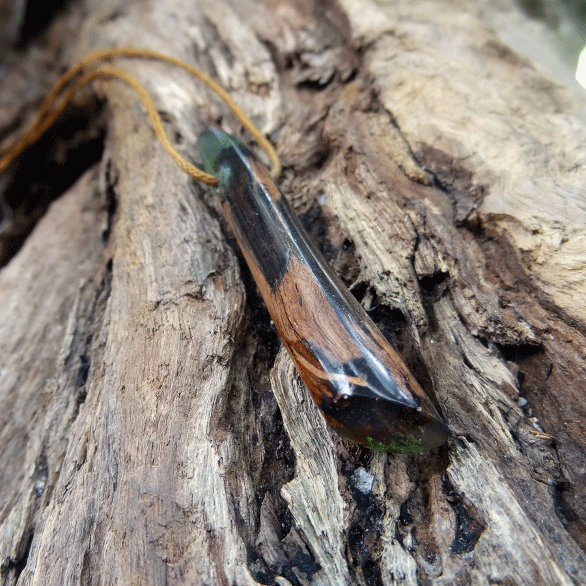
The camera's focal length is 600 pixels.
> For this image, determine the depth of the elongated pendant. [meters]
0.08 meters
